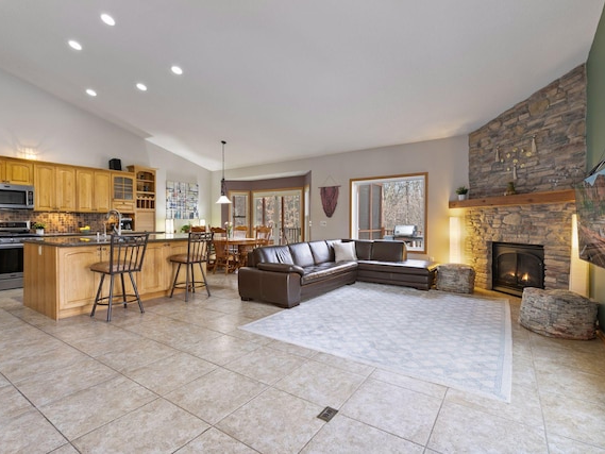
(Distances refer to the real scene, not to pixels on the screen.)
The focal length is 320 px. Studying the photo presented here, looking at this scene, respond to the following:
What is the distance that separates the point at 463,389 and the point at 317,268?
10.6ft

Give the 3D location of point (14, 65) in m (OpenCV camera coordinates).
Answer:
(-5.16, -2.89, 5.55)

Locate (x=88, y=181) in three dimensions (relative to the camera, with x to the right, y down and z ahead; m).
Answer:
(-4.63, -0.99, 6.76)

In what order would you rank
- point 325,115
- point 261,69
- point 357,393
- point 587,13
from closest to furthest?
point 357,393, point 587,13, point 261,69, point 325,115

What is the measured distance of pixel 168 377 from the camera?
238 cm

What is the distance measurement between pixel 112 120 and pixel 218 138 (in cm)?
248

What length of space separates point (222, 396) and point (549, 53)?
16.8 feet

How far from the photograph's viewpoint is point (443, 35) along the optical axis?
3.62m

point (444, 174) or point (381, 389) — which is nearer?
point (381, 389)

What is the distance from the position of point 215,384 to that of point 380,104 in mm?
4785

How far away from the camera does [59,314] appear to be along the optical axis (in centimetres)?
372

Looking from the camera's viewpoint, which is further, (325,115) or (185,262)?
(325,115)

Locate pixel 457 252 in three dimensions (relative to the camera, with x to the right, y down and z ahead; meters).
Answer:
(2.97, 0.49, 6.23)

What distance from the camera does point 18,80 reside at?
5.97 metres

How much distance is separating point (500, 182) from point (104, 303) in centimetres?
636

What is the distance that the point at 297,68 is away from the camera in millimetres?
4531

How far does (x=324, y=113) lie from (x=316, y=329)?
12.9 feet

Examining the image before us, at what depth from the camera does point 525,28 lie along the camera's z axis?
11.4 feet

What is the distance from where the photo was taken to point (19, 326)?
136 inches

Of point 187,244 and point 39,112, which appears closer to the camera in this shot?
point 187,244

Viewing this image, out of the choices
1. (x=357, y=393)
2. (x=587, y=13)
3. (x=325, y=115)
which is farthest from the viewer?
(x=325, y=115)

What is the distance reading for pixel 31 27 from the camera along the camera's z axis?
449 cm

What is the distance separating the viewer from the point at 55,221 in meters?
6.56
